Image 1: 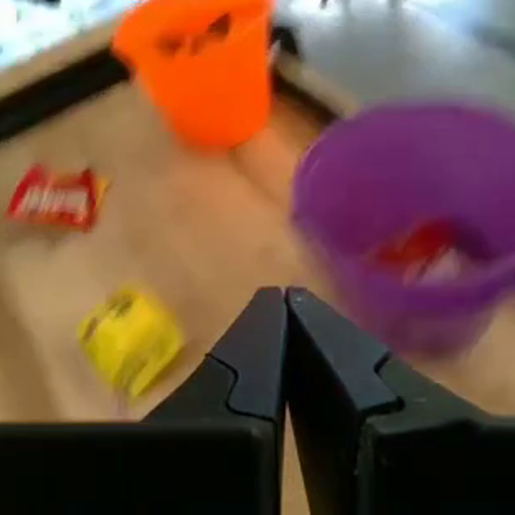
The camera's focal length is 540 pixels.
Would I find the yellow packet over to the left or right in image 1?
Left
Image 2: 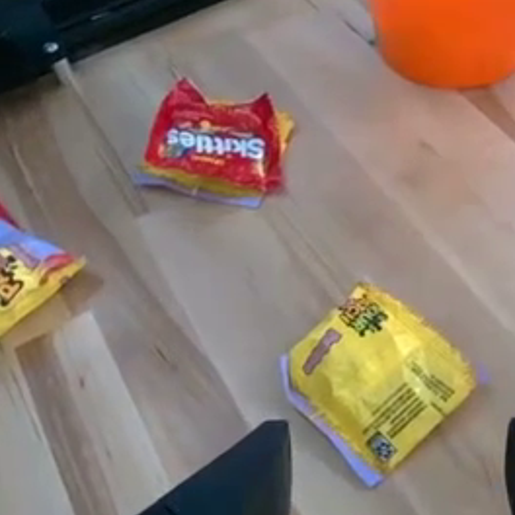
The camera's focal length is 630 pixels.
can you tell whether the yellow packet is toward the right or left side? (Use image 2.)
Right
